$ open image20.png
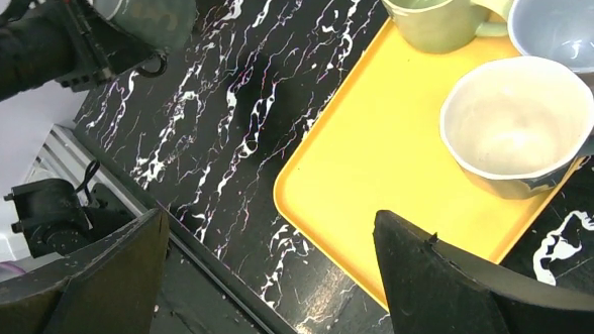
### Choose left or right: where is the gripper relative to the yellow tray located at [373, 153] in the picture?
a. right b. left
b. left

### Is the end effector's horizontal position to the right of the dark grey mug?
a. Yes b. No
a. Yes

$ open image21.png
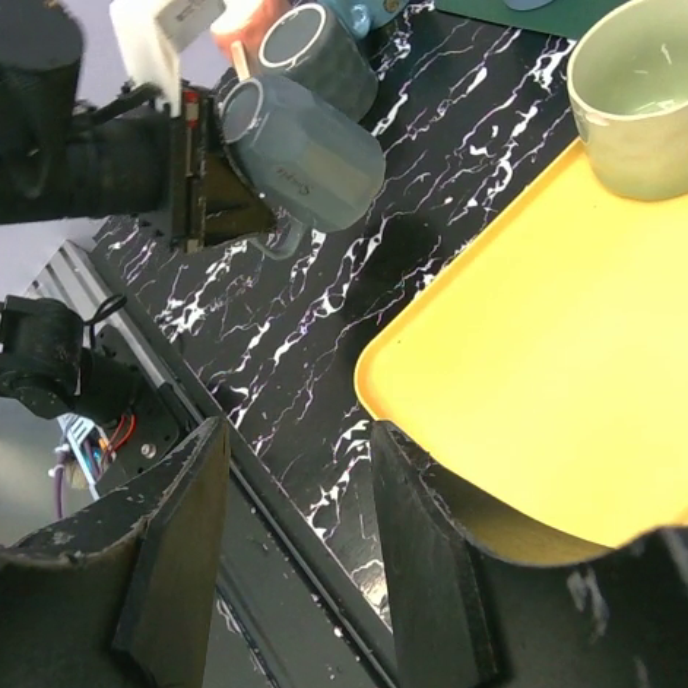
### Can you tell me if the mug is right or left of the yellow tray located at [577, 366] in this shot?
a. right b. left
b. left

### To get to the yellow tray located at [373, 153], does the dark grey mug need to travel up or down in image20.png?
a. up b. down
b. down

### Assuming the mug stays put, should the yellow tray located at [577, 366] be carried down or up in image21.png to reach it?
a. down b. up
b. up

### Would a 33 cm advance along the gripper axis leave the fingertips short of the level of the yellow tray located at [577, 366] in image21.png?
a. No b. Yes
a. No

